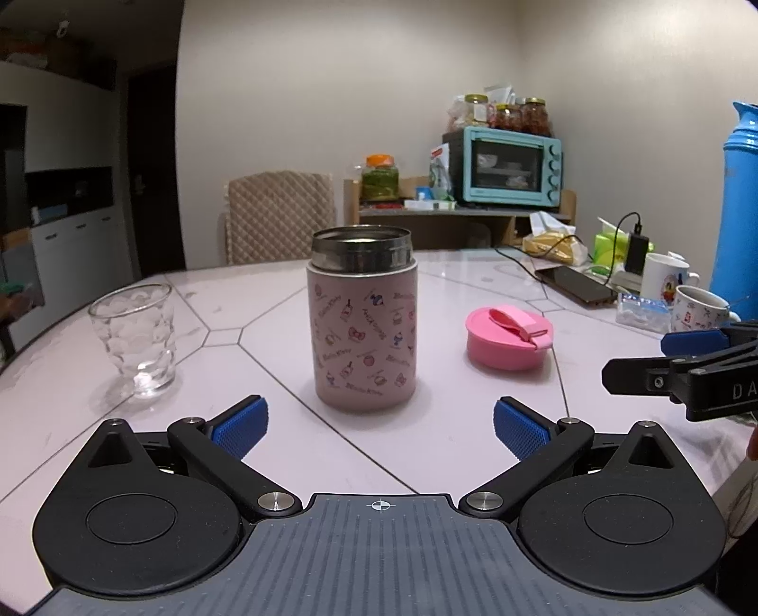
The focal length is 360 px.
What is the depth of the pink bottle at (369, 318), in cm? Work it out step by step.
Actual size ~ 7.8 cm
Endpoints: (309, 318), (417, 318)
Size in pixels = 417 - 309 = 108 px
Distance = focal length * actual size / size in pixels = 360 * 7.8 / 108 = 26.0 cm
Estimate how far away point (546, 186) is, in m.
1.23
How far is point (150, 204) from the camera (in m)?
2.47
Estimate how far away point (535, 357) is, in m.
0.29
